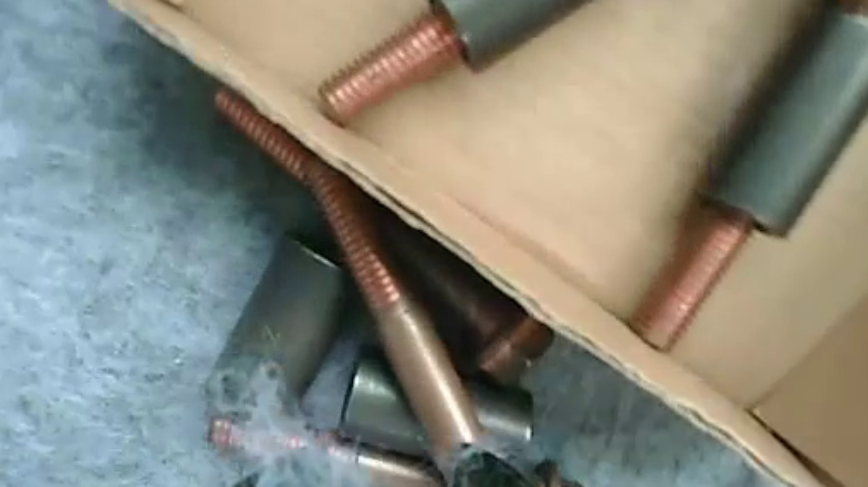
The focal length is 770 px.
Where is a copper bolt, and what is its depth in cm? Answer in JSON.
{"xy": [671, 304], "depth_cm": 14.0}
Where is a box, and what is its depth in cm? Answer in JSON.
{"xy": [553, 163], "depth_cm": 14.4}
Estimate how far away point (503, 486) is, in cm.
11.7
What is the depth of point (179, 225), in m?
0.149
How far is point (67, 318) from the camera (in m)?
0.153
